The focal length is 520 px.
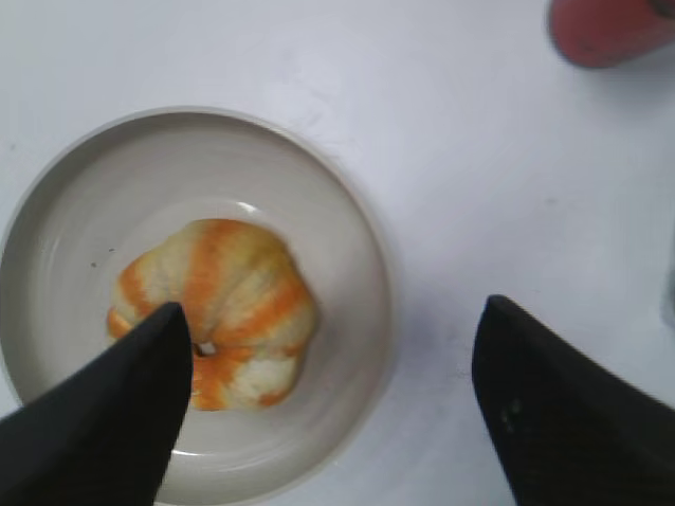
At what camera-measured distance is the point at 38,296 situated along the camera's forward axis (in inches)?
11.93

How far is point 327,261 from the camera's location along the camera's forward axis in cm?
28.3

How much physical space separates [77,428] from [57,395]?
12 millimetres

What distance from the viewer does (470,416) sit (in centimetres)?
30.0

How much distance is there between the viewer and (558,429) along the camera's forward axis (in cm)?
8.3

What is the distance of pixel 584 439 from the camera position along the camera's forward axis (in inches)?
2.93

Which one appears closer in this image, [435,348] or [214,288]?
[214,288]

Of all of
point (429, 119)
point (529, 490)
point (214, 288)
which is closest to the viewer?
point (529, 490)

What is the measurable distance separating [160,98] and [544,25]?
20.6 cm

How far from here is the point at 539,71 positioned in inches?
10.51

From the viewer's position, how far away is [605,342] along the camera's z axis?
289 mm

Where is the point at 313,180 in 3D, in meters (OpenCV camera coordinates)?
(-0.013, -0.039, 0.278)

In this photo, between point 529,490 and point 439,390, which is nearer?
point 529,490

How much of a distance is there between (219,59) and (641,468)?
26.9 cm

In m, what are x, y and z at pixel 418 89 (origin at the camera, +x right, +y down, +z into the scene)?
(0.043, -0.086, 0.272)

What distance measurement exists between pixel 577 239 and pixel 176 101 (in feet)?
0.754

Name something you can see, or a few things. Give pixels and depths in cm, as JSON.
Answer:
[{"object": "plate", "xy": [348, 242], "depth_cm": 28.3}]

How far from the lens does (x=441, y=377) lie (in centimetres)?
29.7
